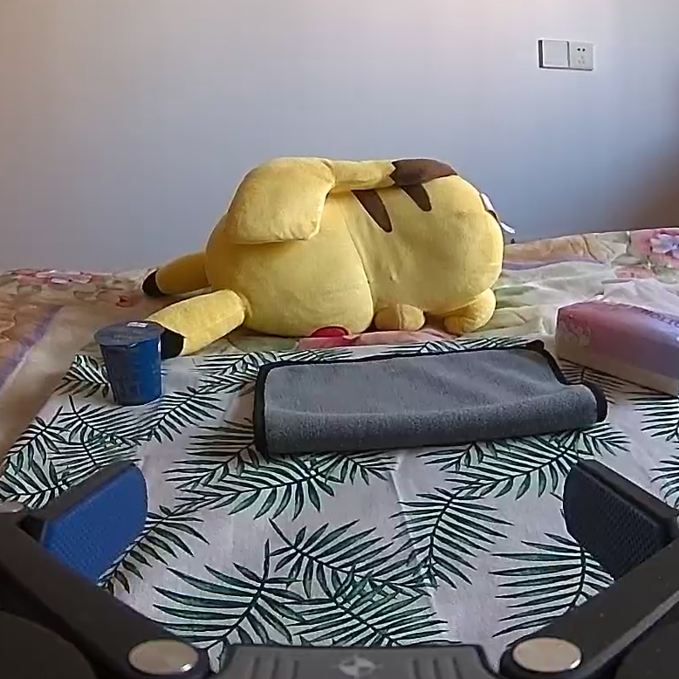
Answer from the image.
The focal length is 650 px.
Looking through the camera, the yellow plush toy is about 77.8 cm away.
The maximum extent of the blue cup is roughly 7.6 cm.
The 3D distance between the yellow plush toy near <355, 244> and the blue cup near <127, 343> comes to 32.2 cm.
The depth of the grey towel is 50.3 cm.
